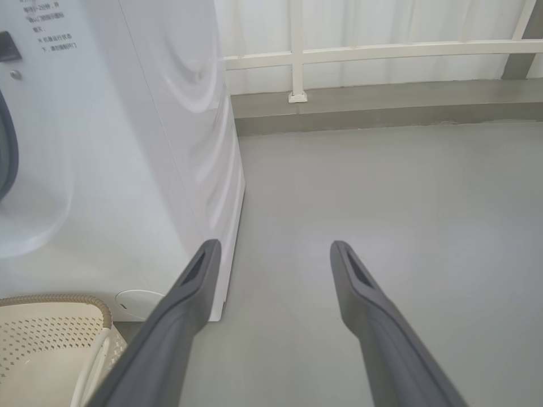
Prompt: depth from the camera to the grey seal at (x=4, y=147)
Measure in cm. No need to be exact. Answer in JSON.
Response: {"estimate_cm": 28}

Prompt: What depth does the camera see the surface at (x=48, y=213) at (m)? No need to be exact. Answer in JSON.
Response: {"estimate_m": 0.33}

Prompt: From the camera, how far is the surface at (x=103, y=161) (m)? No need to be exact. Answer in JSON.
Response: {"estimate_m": 0.27}

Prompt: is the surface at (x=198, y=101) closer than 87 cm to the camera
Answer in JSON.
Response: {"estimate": true}

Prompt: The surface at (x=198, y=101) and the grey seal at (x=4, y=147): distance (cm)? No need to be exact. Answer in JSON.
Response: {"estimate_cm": 23}

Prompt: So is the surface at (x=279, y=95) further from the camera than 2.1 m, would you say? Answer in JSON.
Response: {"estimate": false}

